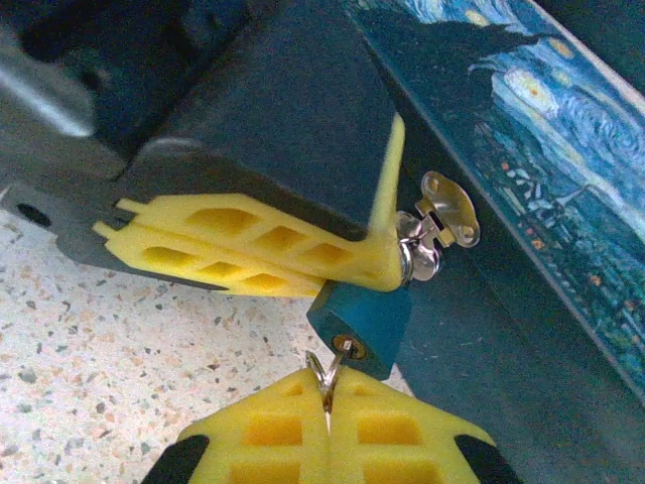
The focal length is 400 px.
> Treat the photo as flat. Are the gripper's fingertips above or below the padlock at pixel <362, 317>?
below
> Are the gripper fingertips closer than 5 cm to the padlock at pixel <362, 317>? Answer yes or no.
yes
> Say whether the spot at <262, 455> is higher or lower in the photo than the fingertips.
lower
